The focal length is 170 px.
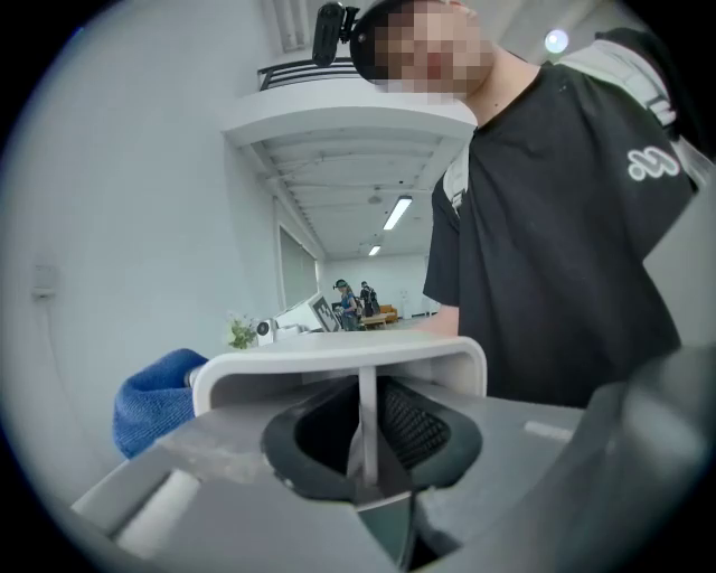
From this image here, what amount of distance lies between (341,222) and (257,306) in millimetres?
2539

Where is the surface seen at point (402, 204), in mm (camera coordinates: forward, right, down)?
(2199, 546, -1244)

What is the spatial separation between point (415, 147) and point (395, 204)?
0.838m

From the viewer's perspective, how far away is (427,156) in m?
1.623

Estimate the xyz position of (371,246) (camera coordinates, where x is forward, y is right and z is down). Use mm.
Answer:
(4098, 212, -1128)

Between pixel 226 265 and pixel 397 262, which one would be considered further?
pixel 397 262

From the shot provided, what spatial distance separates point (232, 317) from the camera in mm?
593

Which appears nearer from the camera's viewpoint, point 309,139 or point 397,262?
point 309,139

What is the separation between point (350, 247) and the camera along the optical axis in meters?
4.464

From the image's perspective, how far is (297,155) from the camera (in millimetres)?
1454

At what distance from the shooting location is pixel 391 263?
13.874ft

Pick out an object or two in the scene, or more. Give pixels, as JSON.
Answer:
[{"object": "box", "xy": [336, 360]}]

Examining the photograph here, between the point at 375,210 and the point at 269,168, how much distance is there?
6.481 feet

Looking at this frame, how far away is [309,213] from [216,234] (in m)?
2.172

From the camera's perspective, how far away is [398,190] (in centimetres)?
225.8

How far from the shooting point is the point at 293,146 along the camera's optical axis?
52.17 inches

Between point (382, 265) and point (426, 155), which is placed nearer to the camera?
point (426, 155)

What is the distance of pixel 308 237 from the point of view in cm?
349.2
